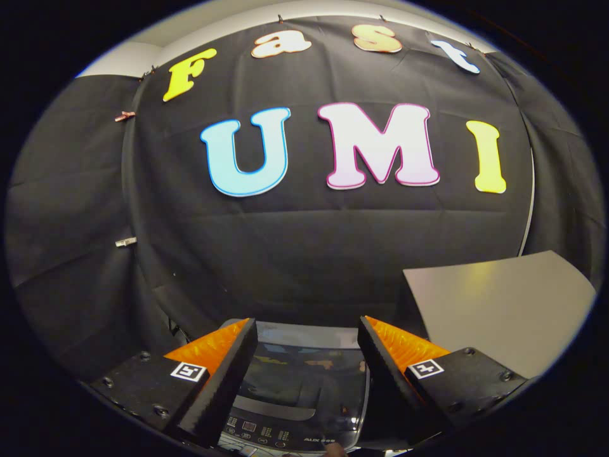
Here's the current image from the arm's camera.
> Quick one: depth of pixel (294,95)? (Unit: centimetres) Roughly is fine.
Around 53 centimetres.
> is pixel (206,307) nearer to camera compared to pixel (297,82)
No.
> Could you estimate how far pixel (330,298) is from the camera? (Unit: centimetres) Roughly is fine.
Around 70 centimetres.
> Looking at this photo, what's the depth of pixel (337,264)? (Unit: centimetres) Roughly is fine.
Around 66 centimetres.
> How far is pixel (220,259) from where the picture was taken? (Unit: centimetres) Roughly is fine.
Around 74 centimetres.
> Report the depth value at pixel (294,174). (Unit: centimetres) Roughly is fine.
Around 61 centimetres.
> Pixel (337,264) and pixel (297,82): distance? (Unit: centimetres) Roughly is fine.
Around 71 centimetres.
